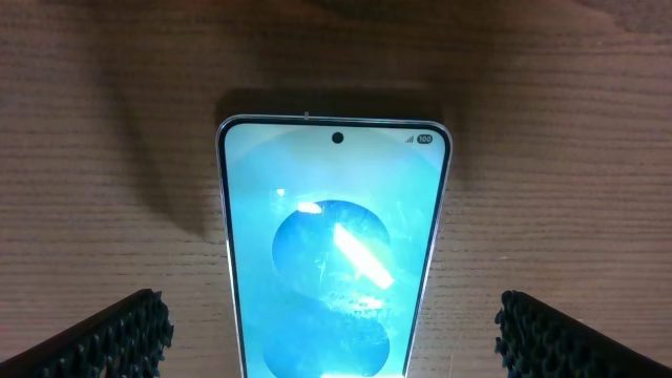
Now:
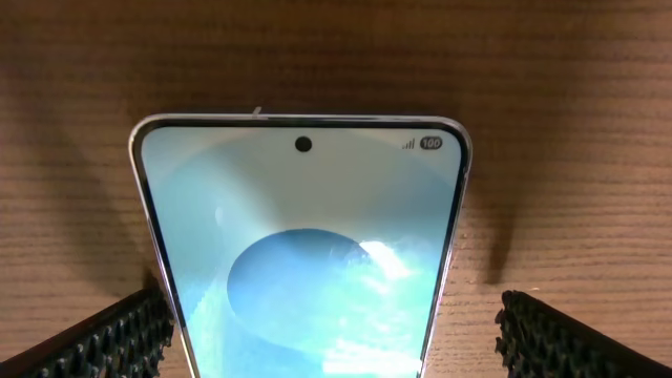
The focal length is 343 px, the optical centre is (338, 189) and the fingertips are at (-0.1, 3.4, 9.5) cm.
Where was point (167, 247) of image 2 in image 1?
[232, 215]
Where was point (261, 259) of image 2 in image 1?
[301, 222]
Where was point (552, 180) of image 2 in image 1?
[511, 171]
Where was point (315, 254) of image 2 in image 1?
[340, 220]
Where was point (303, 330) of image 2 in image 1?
[326, 282]
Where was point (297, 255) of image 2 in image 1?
[327, 220]
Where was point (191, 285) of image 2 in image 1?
[246, 242]
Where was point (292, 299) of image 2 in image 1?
[319, 256]
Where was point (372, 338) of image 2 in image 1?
[377, 292]
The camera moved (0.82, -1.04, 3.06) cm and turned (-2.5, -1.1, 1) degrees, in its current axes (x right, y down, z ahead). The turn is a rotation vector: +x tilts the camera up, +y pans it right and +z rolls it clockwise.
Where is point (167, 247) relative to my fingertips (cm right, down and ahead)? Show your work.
In image 1: (232, 215)
Lens distortion: small
With the camera's turn undone = (232, 215) rotated by (2.5, 1.1, -1) degrees = (240, 202)
Shift in x = 240 − 167 = 73 px
Pixels from centre = 240 − 338 = -98 px
Depth = (focal length × move right − pixels from centre × move ahead) / shift = (343 × 0.82 − (-98) × 3.06) / 73 = (281.26 − (-299.88)) / 73 = 581.14 / 73 = 8.0 cm
Right of the camera = (x − centre x) × depth / focal length = (167 − 338) × 8.0 / 343 = -4.0 cm
Down from the camera = (y − centre y) × depth / focal length = (247 − 189) × 8.0 / 343 = 1.4 cm
From the fingertips = (right, down, depth) − fingertips = (-4.0, 1.4, 8.0) − (-0.1, 3.4, 9.5) = (-3.9, -2.0, -1.5) cm
Between the fingers? no
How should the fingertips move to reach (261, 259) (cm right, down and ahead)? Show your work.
In image 1: (301, 222)
Lens distortion: small
With the camera's turn undone = (301, 222) rotated by (2.5, 1.1, -1) degrees = (308, 207)
Shift in y = 207 − 259 = -52 px
Pixels from centre = 207 − 189 = 18 px
Depth = (focal length × move down − pixels from centre × move ahead) / shift = (343 × (-1.04) − 18 × 3.06) / (-52) = (-356.72 − 55.08) / (-52) = -411.8 / (-52) = 7.9 cm
Right of the camera = (x − centre x) × depth / focal length = (261 − 338) × 7.9 / 343 = -1.8 cm
Down from the camera = (y − centre y) × depth / focal length = (259 − 189) × 7.9 / 343 = 1.6 cm
From the fingertips = (right, down, depth) − fingertips = (-1.8, 1.6, 7.9) − (-0.1, 3.4, 9.5) = (-1.7, -1.8, -1.6) cm
Between the fingers? no
